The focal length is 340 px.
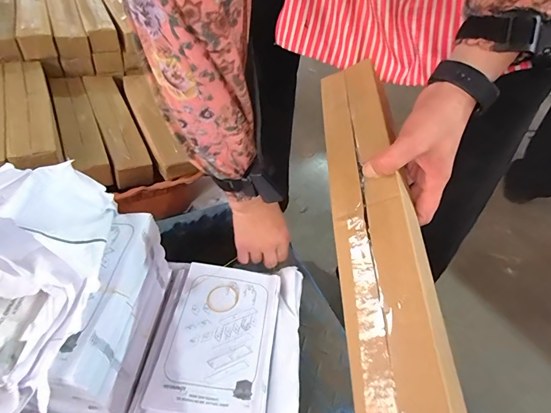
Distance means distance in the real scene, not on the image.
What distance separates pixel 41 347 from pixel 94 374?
0.195ft

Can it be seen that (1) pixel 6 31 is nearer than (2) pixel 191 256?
No

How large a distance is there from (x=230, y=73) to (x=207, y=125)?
64 millimetres

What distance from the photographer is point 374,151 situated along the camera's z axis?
0.375m

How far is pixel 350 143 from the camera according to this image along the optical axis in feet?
1.317

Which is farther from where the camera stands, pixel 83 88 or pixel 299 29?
pixel 83 88

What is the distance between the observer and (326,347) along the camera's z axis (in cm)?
52.9

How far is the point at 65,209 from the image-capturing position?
388mm

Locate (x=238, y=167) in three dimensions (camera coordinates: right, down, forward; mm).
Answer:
(-46, -50, 432)

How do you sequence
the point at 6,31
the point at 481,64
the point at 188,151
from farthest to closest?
the point at 6,31
the point at 188,151
the point at 481,64

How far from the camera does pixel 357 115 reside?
0.411 m

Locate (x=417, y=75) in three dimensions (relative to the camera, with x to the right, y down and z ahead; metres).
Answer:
(0.187, -0.172, 0.438)

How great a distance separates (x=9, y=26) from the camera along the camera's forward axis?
86.3cm

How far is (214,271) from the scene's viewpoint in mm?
553

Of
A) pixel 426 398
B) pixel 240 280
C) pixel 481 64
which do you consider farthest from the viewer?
pixel 240 280

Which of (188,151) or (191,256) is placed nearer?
(188,151)

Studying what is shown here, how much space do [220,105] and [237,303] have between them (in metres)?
0.308

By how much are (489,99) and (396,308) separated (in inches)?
9.02

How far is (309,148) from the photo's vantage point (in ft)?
3.616

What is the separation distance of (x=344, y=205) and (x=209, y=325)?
0.891ft

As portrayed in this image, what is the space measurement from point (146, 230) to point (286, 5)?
0.360 metres

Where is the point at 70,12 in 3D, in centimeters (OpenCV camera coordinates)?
(-66.7, -63.5, 111.3)

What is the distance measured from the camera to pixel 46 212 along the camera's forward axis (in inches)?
14.43
